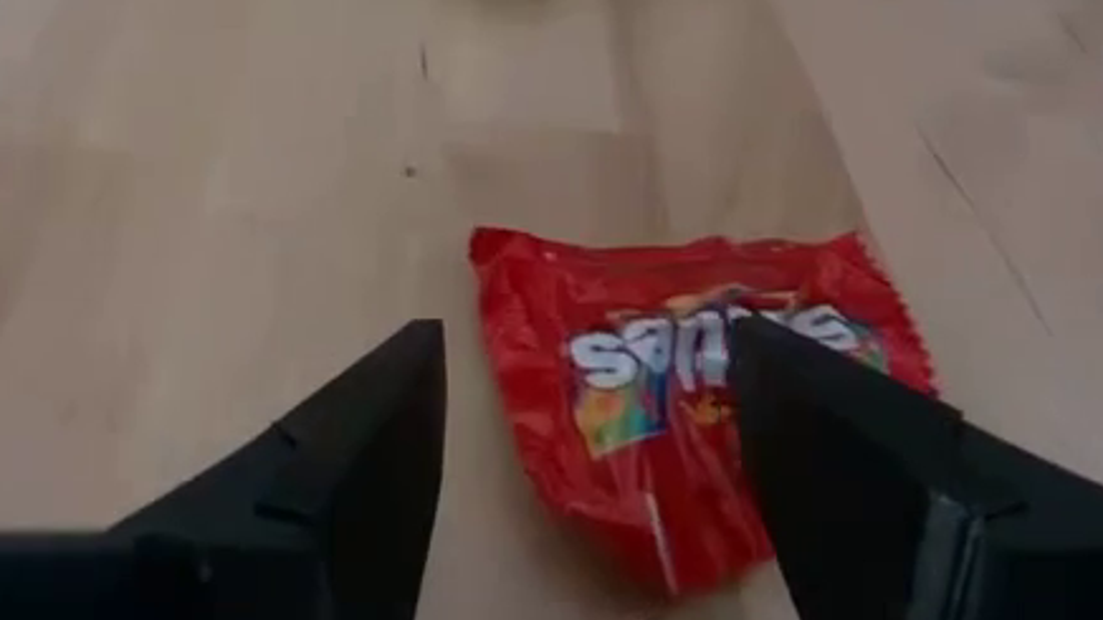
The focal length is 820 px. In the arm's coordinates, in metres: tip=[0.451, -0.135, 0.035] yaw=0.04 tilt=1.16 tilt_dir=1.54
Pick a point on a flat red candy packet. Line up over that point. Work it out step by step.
Flat red candy packet: pixel (702, 373)
Spot straight below the gripper: (551, 431)
Offset right in the picture: about 0.022 m
Offset up in the picture: about 0.008 m
Picture right, in the arm's axes = (cos(yaw), sin(yaw)) = (cos(0.04), sin(0.04)) = (0.999, 0.040)
Picture up, in the arm's axes = (-sin(yaw), cos(yaw)) = (-0.040, 0.999)
Move = offset right * picture right + offset up * picture up = 0.022 * (0.999, 0.040) + 0.008 * (-0.040, 0.999) = (0.022, 0.009) m
Goal = tip + move = (0.451, -0.135) + (0.022, 0.009) = (0.473, -0.126) m
Length of the move = sqrt(0.022^2 + 0.009^2) = 0.024 m
Lined up before the move (within 0.02 m)? 0.024 >= 0.02, so no
